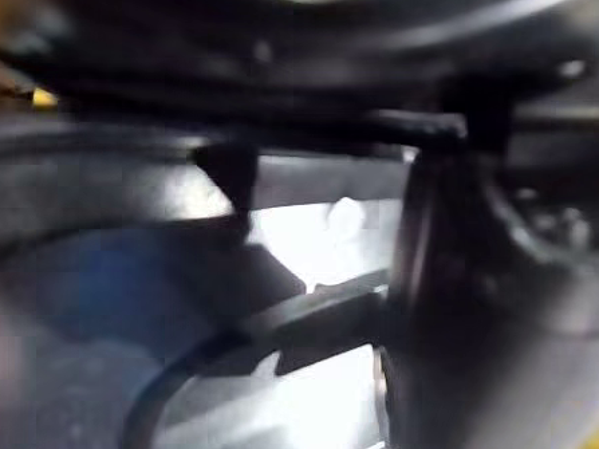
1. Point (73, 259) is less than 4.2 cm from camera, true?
no
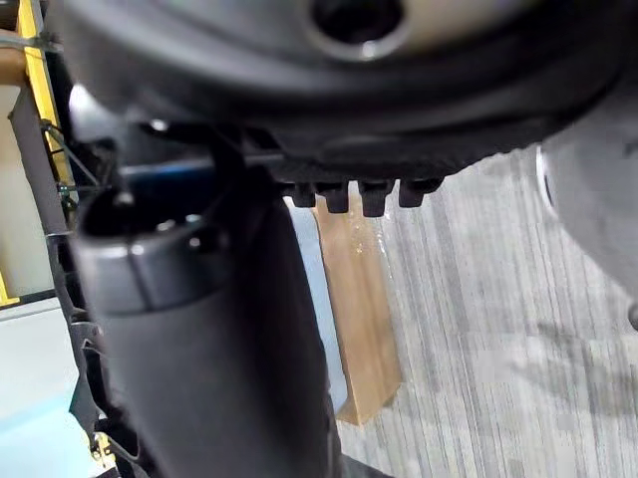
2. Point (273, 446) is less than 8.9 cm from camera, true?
yes
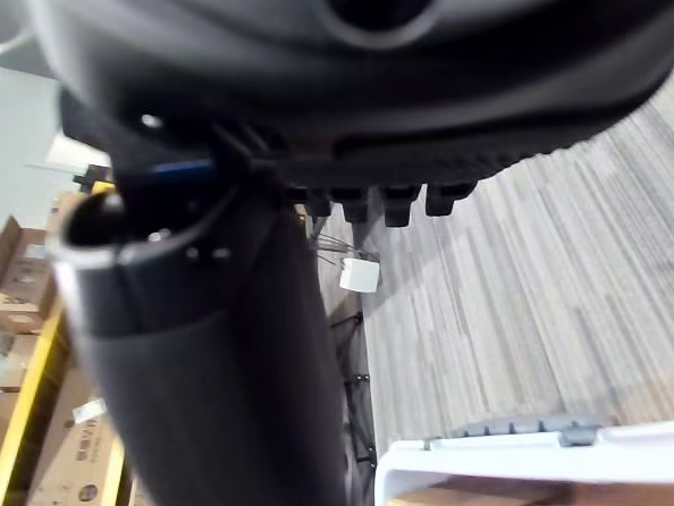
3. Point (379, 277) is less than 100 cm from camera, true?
no
